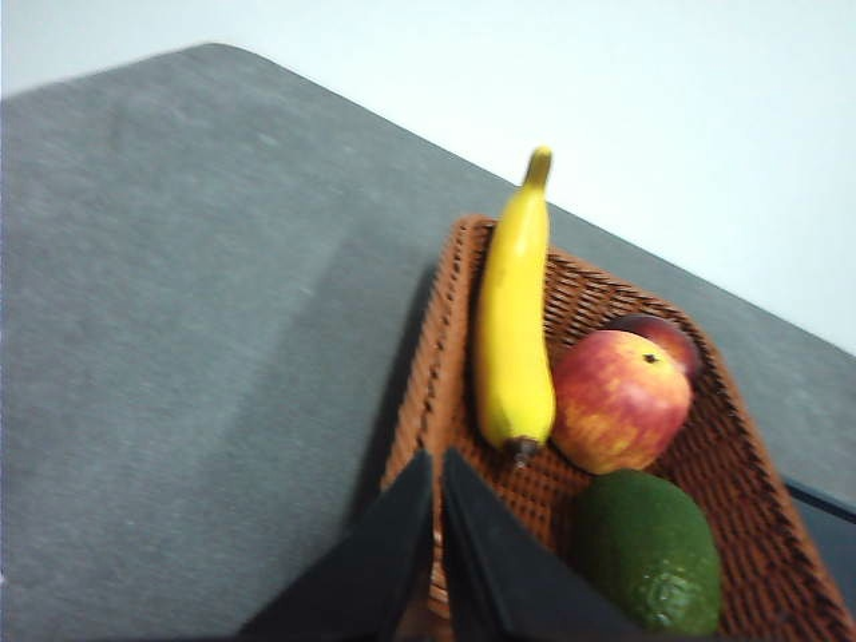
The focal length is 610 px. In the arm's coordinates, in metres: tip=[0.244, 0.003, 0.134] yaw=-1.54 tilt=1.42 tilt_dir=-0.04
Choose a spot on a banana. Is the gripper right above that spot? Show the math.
Banana: pixel (515, 323)
Spot straight below the gripper: below the picture
Error right in the picture ≈ 0.070 m
Error up in the picture ≈ 0.194 m
Picture right, in the arm's axes = (cos(yaw), sin(yaw)) = (cos(-1.54), sin(-1.54)) = (0.031, -1.000)
Picture up, in the arm's axes = (-sin(yaw), cos(yaw)) = (1.000, 0.031)
Move = error right * picture right + error up * picture up = 0.070 * (0.031, -1.000) + 0.194 * (1.000, 0.031) = (0.196, -0.064) m
Target = tip + move = (0.244, 0.003) + (0.196, -0.064) = (0.440, -0.061) m
Length of the move = sqrt(0.196^2 + (-0.064)^2) = 0.206 m
Lined up (within 0.02 m)? 0.206 >= 0.02, so no
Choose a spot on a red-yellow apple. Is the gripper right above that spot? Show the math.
Red-yellow apple: pixel (618, 399)
Spot straight below the gripper: below the picture
Error right in the picture ≈ 0.119 m
Error up in the picture ≈ 0.146 m
Picture right, in the arm's axes = (cos(yaw), sin(yaw)) = (cos(-1.54), sin(-1.54)) = (0.031, -1.000)
Picture up, in the arm's axes = (-sin(yaw), cos(yaw)) = (1.000, 0.031)
Move = error right * picture right + error up * picture up = 0.119 * (0.031, -1.000) + 0.146 * (1.000, 0.031) = (0.150, -0.114) m
Target = tip + move = (0.244, 0.003) + (0.150, -0.114) = (0.394, -0.111) m
Length of the move = sqrt(0.150^2 + (-0.114)^2) = 0.188 m
Lined up (within 0.02 m)? 0.188 >= 0.02, so no
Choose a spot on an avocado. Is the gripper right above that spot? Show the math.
Avocado: pixel (652, 551)
Spot straight below the gripper: below the picture
Error right in the picture ≈ 0.114 m
Error up in the picture ≈ 0.064 m
Picture right, in the arm's axes = (cos(yaw), sin(yaw)) = (cos(-1.54), sin(-1.54)) = (0.031, -1.000)
Picture up, in the arm's axes = (-sin(yaw), cos(yaw)) = (1.000, 0.031)
Move = error right * picture right + error up * picture up = 0.114 * (0.031, -1.000) + 0.064 * (1.000, 0.031) = (0.068, -0.112) m
Target = tip + move = (0.244, 0.003) + (0.068, -0.112) = (0.312, -0.109) m
Length of the move = sqrt(0.068^2 + (-0.112)^2) = 0.131 m
Lined up (within 0.02 m)? 0.131 >= 0.02, so no
